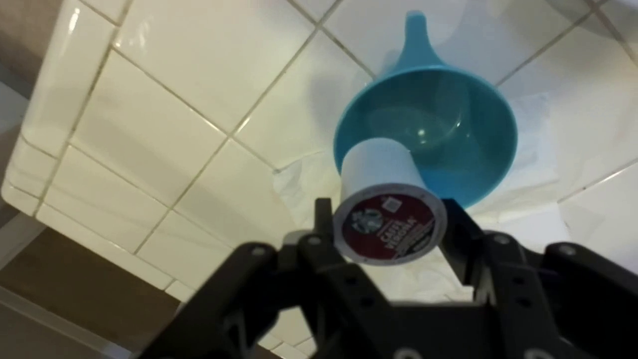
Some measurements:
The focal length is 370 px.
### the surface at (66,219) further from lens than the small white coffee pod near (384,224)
Yep

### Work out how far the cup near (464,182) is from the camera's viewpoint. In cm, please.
22.7 centimetres

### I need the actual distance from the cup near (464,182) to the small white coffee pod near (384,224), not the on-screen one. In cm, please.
9.9 centimetres

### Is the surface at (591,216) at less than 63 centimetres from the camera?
Yep

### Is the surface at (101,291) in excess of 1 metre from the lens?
Yep

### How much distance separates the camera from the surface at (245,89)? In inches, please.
10.5 inches

